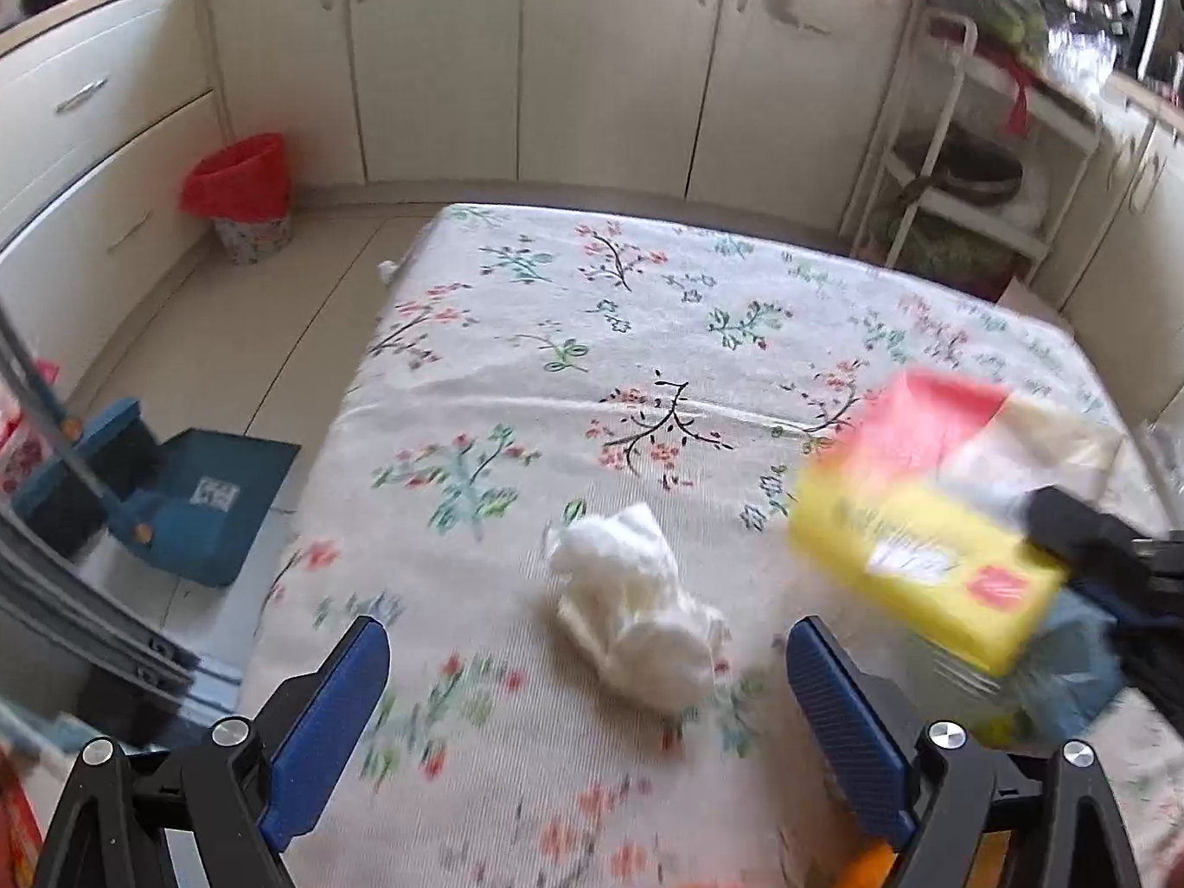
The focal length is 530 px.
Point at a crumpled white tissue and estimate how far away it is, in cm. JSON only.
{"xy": [632, 607], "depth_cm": 14.4}
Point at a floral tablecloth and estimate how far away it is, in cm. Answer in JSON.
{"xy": [554, 330], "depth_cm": 22.6}
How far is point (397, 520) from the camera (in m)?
0.168
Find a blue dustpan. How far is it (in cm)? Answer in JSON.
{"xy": [191, 503], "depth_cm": 56.0}
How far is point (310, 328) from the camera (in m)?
0.852
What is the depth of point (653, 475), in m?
0.188
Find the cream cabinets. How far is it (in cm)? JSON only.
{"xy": [433, 45], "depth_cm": 77.6}
